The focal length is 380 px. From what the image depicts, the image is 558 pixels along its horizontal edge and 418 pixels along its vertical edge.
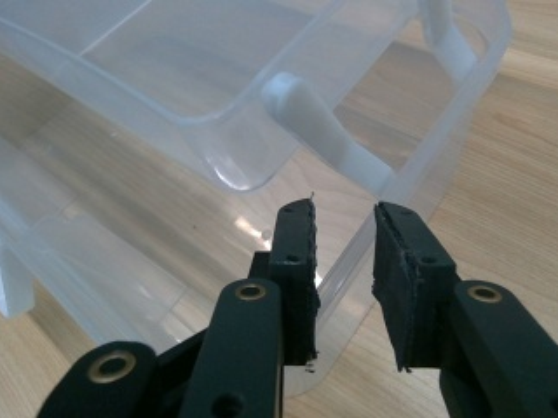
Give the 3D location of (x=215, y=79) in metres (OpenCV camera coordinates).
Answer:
(-0.050, -0.104, 0.308)

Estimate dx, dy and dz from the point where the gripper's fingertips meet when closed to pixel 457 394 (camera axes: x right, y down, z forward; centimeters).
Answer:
(1.4, 2.7, -4.6)

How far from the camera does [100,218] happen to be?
0.271 meters

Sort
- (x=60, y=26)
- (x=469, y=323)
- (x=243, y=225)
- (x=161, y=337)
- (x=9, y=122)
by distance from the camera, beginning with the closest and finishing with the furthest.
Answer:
(x=469, y=323) → (x=161, y=337) → (x=243, y=225) → (x=60, y=26) → (x=9, y=122)

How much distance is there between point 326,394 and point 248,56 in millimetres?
255

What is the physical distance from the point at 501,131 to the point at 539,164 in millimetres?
32

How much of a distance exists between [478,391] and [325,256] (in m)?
0.154

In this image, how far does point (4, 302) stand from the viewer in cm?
18.2

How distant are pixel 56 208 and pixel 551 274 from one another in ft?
1.045

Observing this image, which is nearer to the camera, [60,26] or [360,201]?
[360,201]

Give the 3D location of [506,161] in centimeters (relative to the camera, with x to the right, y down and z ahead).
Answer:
(13.8, -2.9, 21.8)

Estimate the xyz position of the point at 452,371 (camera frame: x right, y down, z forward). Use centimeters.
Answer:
(3.3, 3.1, 7.0)

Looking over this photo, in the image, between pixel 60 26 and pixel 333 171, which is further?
pixel 60 26

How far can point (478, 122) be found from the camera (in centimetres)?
23.6

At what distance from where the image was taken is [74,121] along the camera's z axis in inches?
13.10

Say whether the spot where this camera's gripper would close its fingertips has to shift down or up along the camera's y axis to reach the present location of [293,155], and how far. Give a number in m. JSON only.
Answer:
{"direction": "up", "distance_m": 0.043}

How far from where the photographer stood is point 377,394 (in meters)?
0.176

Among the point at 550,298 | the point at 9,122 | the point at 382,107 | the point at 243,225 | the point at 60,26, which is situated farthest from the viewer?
the point at 9,122

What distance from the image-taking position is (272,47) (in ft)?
1.024

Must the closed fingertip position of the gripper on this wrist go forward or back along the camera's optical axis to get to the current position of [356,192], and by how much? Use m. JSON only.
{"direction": "forward", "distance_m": 0.121}

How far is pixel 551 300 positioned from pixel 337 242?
0.113m

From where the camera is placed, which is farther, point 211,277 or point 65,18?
point 65,18

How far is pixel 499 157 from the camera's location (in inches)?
8.69

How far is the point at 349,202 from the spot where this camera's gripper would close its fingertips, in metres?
0.122

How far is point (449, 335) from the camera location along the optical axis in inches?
2.77

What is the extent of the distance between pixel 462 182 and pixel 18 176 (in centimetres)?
32.8

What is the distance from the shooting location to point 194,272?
23.2 cm
